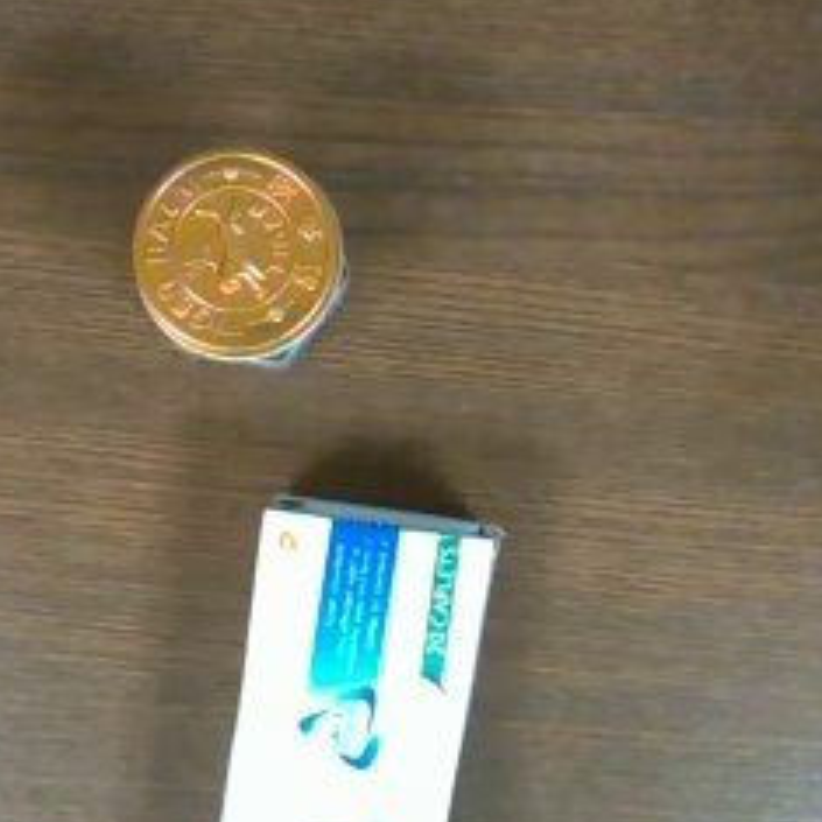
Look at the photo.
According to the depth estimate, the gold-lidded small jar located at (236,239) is 213mm from the camera.
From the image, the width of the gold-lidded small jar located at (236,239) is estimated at 40mm.
